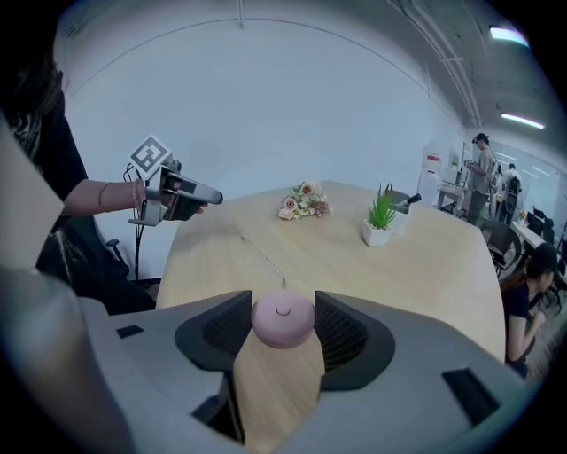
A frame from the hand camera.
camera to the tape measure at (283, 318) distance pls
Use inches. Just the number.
3.5
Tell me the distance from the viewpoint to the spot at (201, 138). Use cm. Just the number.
69.1
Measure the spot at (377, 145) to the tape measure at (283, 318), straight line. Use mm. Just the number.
1596
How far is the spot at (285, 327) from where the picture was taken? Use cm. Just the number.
8.2
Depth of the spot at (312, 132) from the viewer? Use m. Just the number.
0.860
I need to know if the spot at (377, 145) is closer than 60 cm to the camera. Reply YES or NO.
NO.
